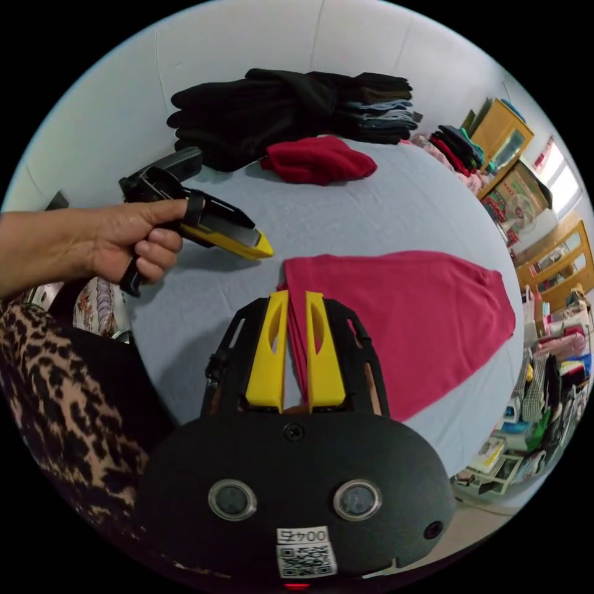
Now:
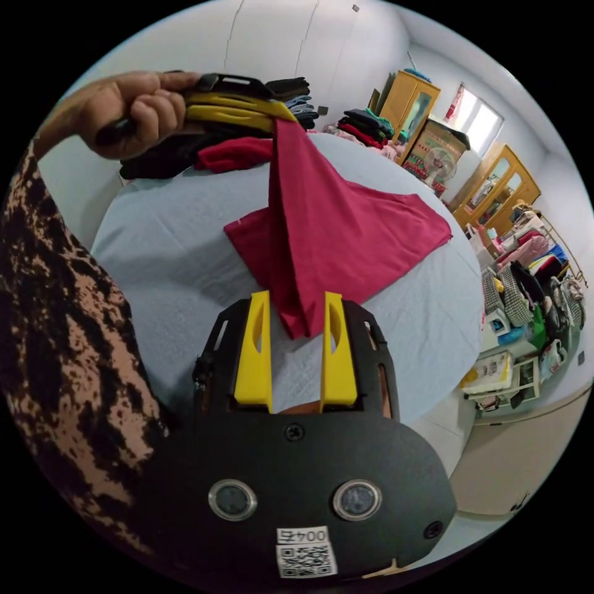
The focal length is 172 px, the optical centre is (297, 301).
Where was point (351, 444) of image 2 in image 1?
on the gripper
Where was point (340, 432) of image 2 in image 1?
on the gripper
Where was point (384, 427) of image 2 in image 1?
on the gripper
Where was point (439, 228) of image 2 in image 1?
[505, 319]
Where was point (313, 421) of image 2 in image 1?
on the gripper
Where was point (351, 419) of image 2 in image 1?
on the gripper
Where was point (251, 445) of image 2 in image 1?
on the gripper
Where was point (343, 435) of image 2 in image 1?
on the gripper
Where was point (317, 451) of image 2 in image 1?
on the gripper
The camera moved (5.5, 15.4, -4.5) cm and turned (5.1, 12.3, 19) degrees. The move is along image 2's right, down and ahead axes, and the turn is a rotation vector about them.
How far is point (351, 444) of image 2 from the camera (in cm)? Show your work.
Same point in image 1: it moves with the camera, so can't triangulate
Depth by eye ~ 4.1 cm
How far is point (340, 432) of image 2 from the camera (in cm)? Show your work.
Same point in image 1: it moves with the camera, so can't triangulate
Depth by eye ~ 4.4 cm
